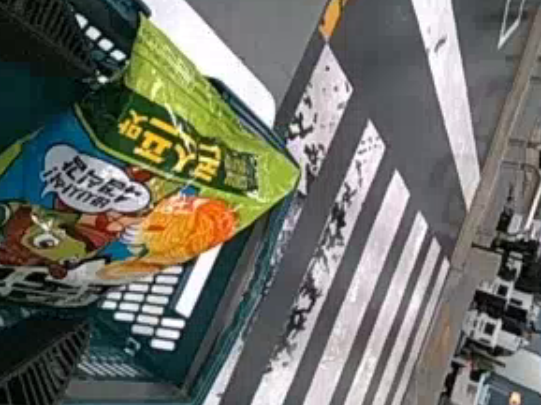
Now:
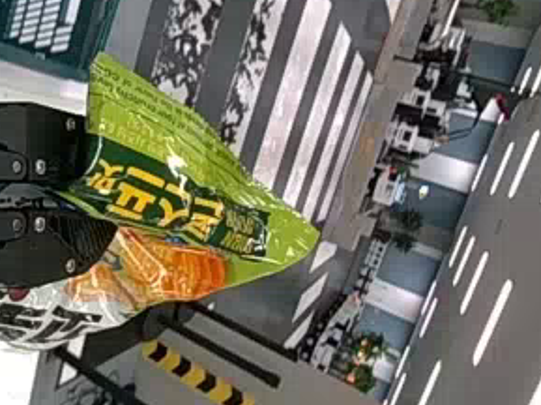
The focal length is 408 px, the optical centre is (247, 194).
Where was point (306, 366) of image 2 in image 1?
out of view
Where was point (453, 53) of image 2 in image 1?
[536, 244]
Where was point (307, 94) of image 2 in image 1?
[383, 277]
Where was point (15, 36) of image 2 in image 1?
[112, 307]
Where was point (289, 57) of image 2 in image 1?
[366, 244]
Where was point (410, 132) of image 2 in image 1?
[493, 324]
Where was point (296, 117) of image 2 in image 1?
[370, 301]
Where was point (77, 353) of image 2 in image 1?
out of view
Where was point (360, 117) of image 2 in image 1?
[437, 302]
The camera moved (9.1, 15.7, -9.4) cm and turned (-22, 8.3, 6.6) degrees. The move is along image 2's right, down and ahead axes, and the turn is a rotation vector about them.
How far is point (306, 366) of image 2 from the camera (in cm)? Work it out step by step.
Same point in image 1: out of view, so can't triangulate
Depth by eye ≈ 296.3 cm
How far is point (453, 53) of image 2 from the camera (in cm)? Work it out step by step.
Same point in image 1: (536, 244)
Lens distortion: small
With the camera's turn undone = (536, 244) rotated by (22, -8.3, -6.6) degrees = (459, 58)
Disparity in x = 459 − 453 = 6 px, too small to triangulate
Depth by eye ≈ 782.9 cm
